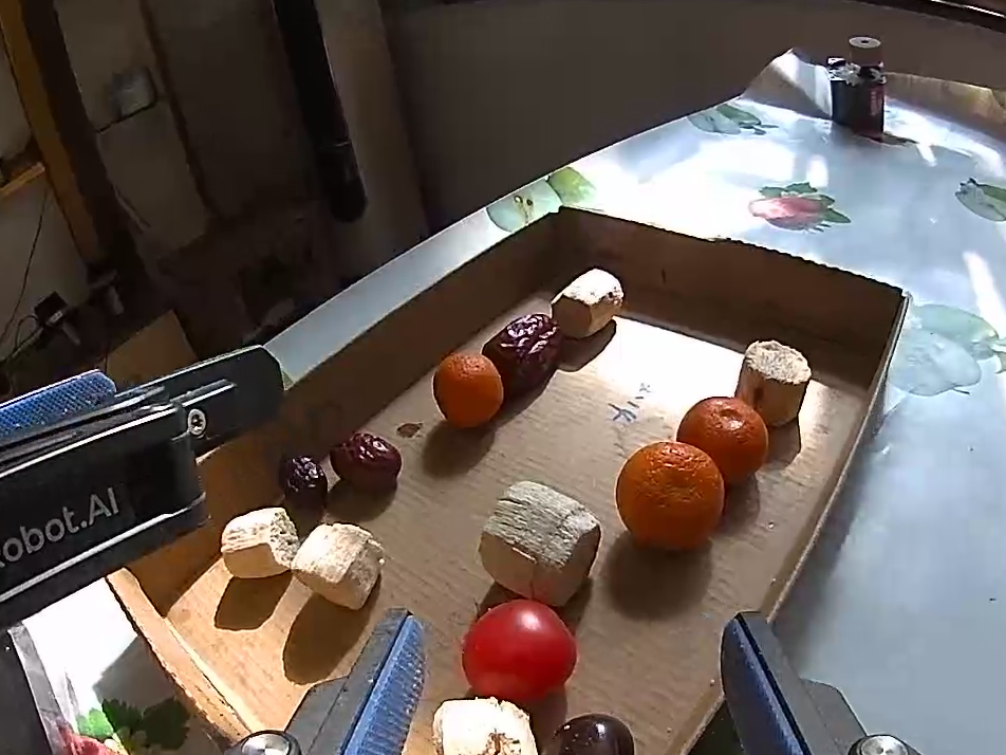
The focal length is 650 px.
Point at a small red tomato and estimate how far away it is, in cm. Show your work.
Position in the image: (517, 650)
Edges: (494, 607), (539, 697)
Apparent span = sqrt((539 - 494)^2 + (697 - 607)^2) = 101 px
Actual span ≈ 2.8 cm
Distance = focal length * actual span / apparent span = 650 * 2.8 / 101 = 18.0 cm
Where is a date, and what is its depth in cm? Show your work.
Position in the image: (523, 350)
Edges: (510, 321), (543, 380)
Apparent span = sqrt((543 - 510)^2 + (380 - 321)^2) = 68 px
Actual span ≈ 3.0 cm
Distance = focal length * actual span / apparent span = 650 * 3.0 / 68 = 28.7 cm
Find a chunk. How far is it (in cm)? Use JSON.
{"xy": [482, 737], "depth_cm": 15.2}
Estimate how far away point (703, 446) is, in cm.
22.3
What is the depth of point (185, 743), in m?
0.180
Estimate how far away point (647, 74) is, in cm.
133.6
